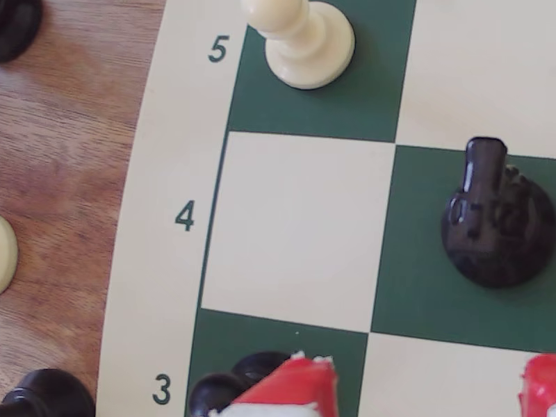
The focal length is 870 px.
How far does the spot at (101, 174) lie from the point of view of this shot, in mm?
191 mm
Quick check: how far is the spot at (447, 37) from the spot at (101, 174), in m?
0.083 m
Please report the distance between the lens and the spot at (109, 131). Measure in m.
0.193 m
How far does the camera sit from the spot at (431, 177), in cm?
16.4 cm
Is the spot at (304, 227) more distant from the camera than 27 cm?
no
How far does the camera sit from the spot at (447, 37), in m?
0.168 m
